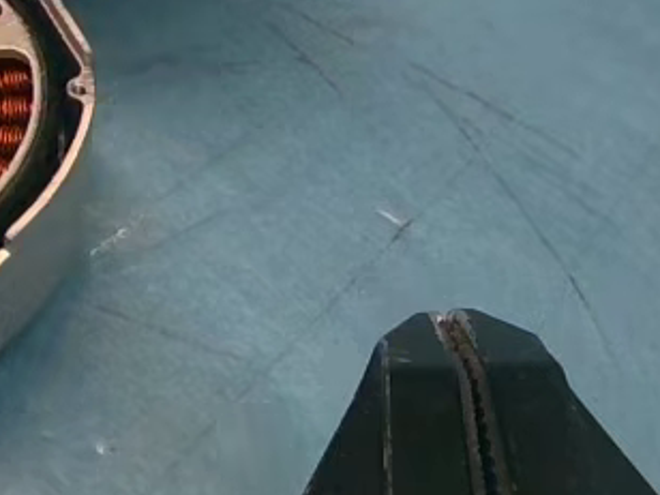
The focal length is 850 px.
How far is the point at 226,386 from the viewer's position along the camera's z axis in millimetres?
144

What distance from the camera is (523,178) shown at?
0.194m

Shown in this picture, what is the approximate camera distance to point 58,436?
0.132m

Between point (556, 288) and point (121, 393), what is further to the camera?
point (556, 288)

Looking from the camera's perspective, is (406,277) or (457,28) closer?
(406,277)

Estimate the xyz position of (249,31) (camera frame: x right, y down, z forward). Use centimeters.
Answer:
(-1.9, -5.0, 19.8)

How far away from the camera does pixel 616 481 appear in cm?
6.9

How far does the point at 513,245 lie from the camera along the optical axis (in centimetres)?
18.1

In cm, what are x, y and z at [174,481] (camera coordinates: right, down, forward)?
(-2.4, 3.6, 13.2)

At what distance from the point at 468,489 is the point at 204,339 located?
3.41 inches

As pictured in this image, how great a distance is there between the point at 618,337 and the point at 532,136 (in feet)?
0.181

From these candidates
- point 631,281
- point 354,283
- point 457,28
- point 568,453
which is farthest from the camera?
point 457,28

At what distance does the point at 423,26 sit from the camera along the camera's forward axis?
0.711 ft

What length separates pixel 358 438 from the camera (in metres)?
0.075

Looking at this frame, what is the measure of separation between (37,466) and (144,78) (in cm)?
8.6

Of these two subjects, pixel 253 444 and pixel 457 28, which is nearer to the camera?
pixel 253 444

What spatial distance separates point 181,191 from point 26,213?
4.7cm

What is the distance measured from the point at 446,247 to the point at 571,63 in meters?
0.080

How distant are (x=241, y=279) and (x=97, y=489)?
1.80 inches

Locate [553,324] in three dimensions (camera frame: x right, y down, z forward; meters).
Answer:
(0.045, 0.016, 0.172)

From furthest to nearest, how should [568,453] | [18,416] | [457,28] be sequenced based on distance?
[457,28], [18,416], [568,453]

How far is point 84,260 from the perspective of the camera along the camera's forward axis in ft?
0.495

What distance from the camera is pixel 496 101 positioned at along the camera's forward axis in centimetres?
20.7
